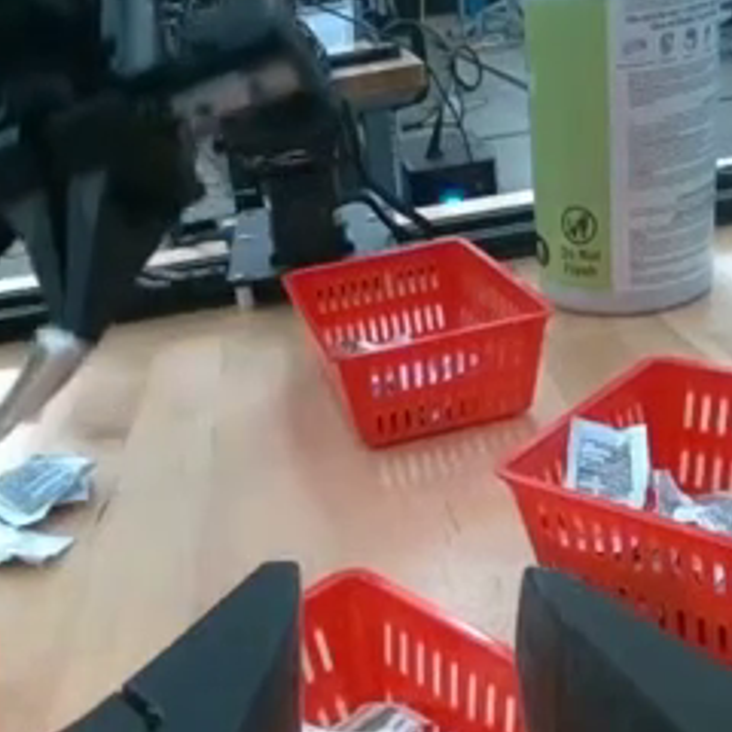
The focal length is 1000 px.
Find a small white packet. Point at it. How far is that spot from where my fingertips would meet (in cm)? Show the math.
Where the fingertips would meet: at (416, 637), depth ≈ 10.9 cm
Small white packet: at (605, 449), depth ≈ 35.8 cm
Ahead = object depth - fingertip depth = 35.8 - 10.9 = 24.9 cm
Right of the fingertips ≈ 9.2 cm
Down from the fingertips ≈ -2.5 cm
Straight-line distance = sqrt(ahead^2 + right^2 + down^2) = sqrt(24.9^2 + 9.2^2 + (-2.5)^2) = 26.7 cm
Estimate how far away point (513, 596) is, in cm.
37.7
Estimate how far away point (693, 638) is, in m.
0.33
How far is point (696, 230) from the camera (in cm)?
58.7
